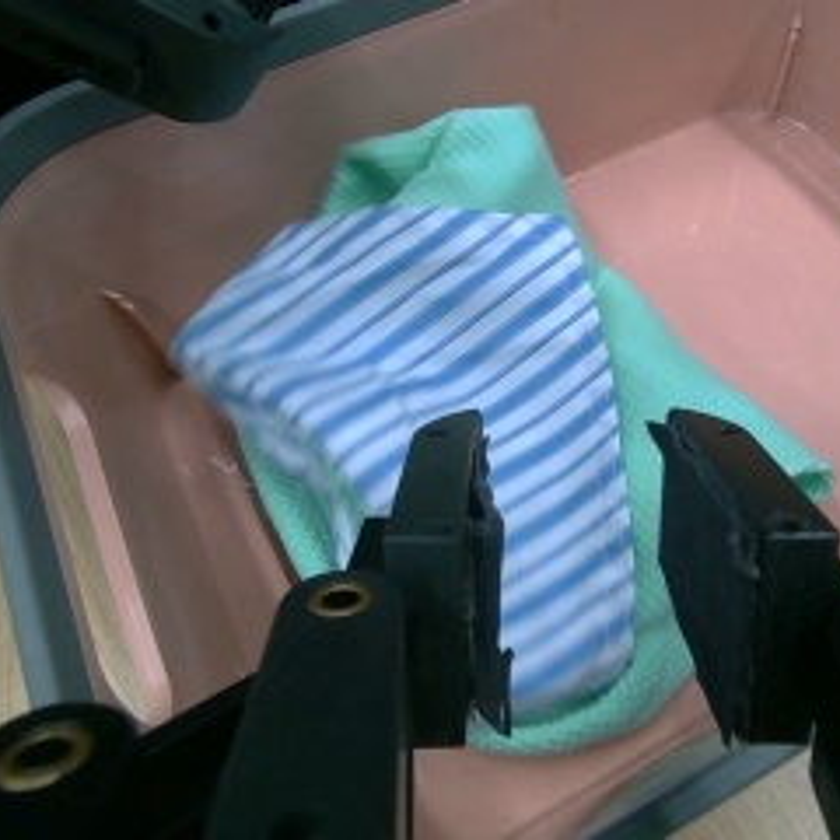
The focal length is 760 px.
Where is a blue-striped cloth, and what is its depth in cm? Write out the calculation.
Location: (411, 313)
Edge pixels: (317, 223), (633, 625)
Apparent span = sqrt((633 - 317)**2 + (625 - 223)**2) = 511 px
Actual span ~ 13.5 cm
Distance = focal length * actual span / apparent span = 760 * 13.5 / 511 = 20.1 cm
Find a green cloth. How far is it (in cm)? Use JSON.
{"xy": [470, 162], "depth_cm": 20.4}
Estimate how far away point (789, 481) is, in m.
0.082
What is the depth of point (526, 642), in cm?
17.3
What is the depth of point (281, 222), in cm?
22.4
